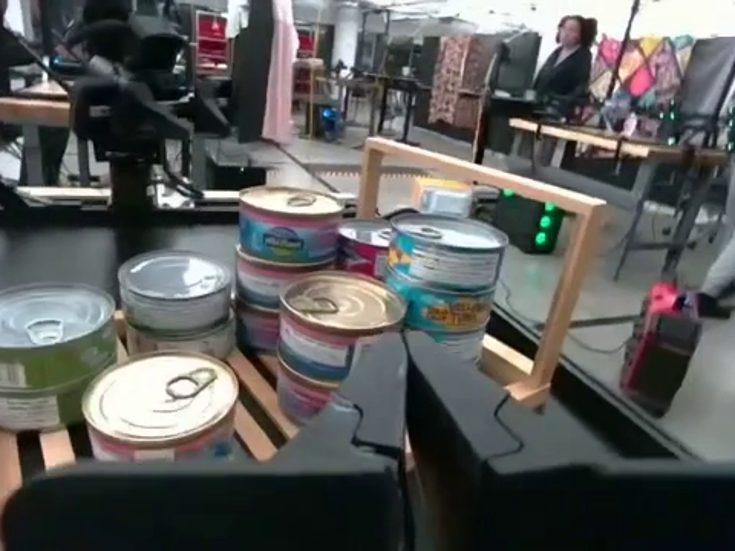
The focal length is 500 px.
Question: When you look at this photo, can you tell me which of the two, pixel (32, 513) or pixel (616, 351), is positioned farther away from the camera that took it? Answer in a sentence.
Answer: It would be pixel (616, 351).

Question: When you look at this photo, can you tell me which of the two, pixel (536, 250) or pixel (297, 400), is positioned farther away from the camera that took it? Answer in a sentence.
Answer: It would be pixel (536, 250).

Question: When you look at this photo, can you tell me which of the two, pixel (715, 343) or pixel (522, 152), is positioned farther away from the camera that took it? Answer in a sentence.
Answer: It would be pixel (522, 152).

